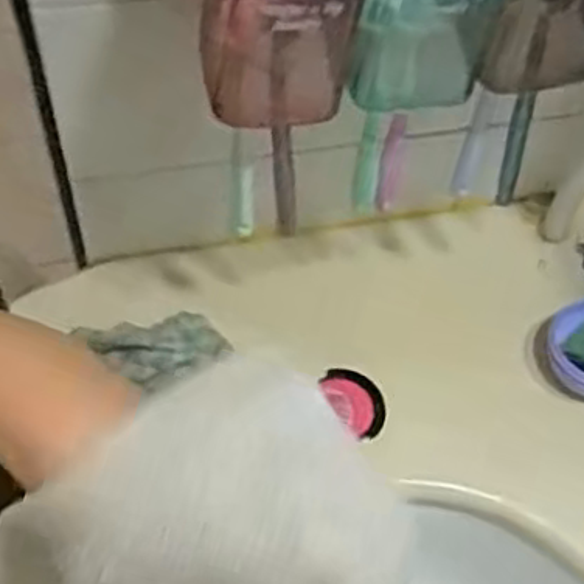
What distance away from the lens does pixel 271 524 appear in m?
0.338

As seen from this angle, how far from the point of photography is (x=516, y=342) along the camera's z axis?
0.749 meters

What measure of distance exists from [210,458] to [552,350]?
433mm

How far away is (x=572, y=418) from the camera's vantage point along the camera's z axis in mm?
726

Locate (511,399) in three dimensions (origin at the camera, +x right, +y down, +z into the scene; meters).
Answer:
(0.166, 0.082, 0.732)

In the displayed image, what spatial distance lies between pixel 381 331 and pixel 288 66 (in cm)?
30.1

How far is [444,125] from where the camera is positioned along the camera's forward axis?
72.8cm

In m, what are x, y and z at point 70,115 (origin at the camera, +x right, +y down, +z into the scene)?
(-0.143, -0.114, 0.651)

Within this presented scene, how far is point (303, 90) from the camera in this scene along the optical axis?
512mm

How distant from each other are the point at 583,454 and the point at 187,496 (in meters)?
0.459

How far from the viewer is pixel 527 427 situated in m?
0.720

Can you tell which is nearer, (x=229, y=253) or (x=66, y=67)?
(x=66, y=67)

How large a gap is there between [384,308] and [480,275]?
0.083m

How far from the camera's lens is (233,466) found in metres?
0.339

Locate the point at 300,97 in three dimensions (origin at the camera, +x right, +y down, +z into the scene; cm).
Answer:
(0.5, -10.1, 51.3)

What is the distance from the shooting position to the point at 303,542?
13.41 inches

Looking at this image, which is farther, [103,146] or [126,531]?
[103,146]

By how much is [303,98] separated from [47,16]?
17.2cm

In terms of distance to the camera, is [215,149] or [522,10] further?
[215,149]

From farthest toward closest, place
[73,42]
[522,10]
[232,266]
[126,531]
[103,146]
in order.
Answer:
[232,266] → [103,146] → [73,42] → [522,10] → [126,531]

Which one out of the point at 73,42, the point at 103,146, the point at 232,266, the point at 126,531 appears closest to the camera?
the point at 126,531

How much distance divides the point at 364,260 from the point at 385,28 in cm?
29.4

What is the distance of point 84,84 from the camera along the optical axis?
633mm
